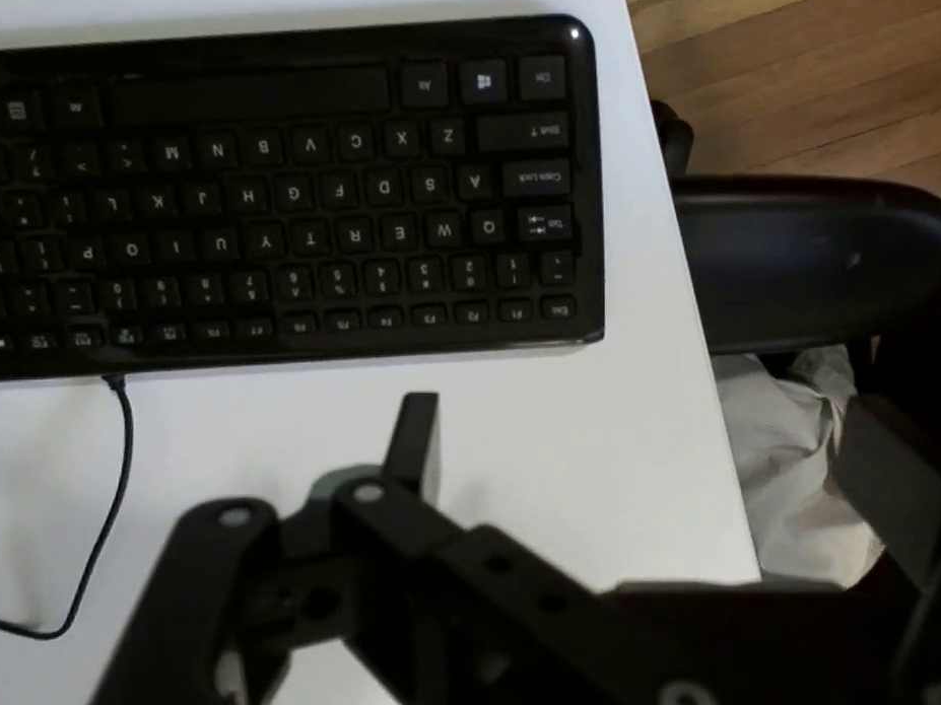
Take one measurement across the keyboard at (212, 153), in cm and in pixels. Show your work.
Real size ≈ 13.7 cm
Opposite edges: (205, 37), (226, 364)
Apparent size = √((226 - 205)² + (364 - 37)²) = 328 px
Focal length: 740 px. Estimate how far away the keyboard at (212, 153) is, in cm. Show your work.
Depth = focal length × real size / apparent size = 740 × 13.7 / 328 = 30.9 cm
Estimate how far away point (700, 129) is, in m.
1.032
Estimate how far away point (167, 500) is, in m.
0.372
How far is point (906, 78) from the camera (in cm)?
101.1
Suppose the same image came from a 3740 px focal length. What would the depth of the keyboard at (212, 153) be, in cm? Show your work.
Depth = focal length × real size / apparent size = 3740 × 13.7 / 328 = 156.2 cm
